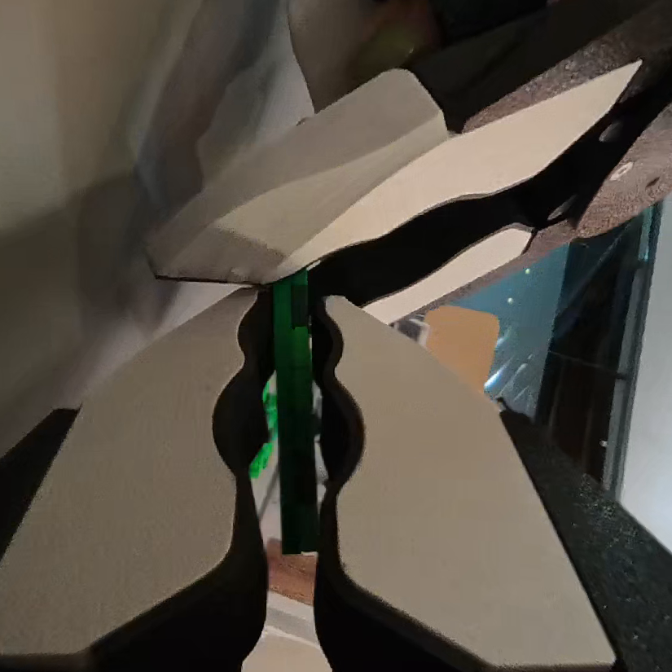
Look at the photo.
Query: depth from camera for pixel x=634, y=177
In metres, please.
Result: 0.16 metres
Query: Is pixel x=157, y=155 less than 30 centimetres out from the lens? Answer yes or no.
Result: yes
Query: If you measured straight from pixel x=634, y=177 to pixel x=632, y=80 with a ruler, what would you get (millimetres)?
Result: 41 millimetres
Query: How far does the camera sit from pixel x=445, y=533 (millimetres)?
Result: 77 millimetres
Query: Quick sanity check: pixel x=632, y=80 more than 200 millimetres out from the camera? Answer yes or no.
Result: no
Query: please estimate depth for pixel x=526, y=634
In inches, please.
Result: 3 inches
